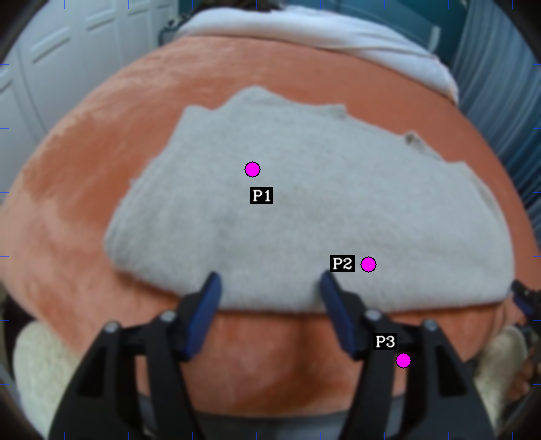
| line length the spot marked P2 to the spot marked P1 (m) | 0.12 |
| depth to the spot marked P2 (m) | 0.14 |
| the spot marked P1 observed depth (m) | 0.17 |
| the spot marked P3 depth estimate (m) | 0.12 |
